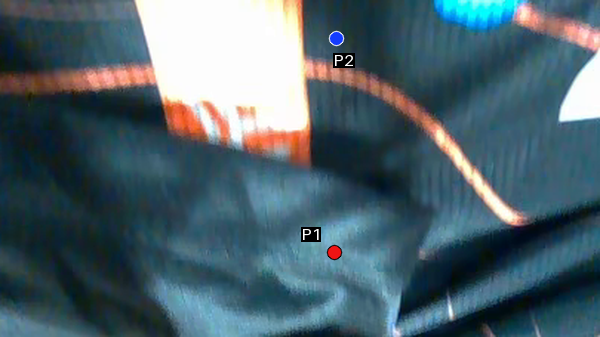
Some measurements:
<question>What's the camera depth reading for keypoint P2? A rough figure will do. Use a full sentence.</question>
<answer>From the lens, keypoint P2 is about 8 cm away.</answer>
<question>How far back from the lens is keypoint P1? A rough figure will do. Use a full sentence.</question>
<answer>The camera's distance to keypoint P1 comes out to 9 cm.</answer>
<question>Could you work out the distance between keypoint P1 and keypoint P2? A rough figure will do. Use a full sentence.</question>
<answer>From keypoint P1 to keypoint P2 it is 4 cm.</answer>
